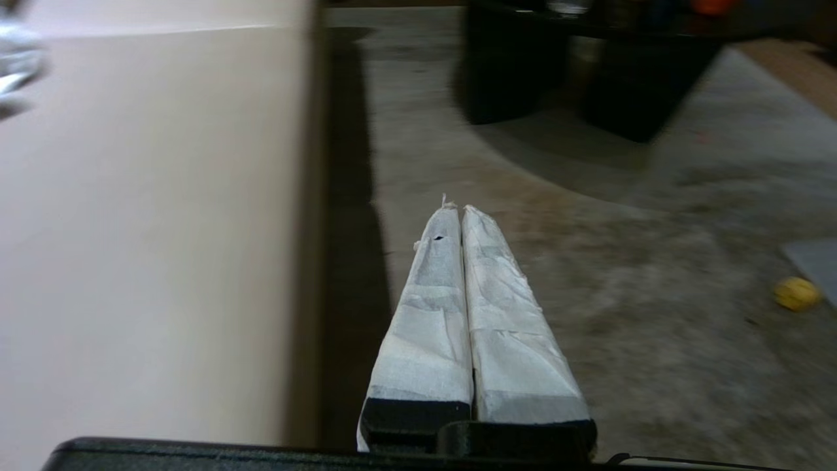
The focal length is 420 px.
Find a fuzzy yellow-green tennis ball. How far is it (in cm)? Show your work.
Position in the image: (798, 293)
Edge pixels: (790, 309), (804, 279)
Size in the image = √((804 - 790)² + (309 - 279)²) = 33 px
Actual size ≈ 6.9 cm
Depth = focal length × actual size / size in the image = 420 × 6.9 / 33 = 87.8 cm
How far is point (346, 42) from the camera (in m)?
1.639
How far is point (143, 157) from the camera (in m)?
0.459
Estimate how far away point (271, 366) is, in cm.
32.8
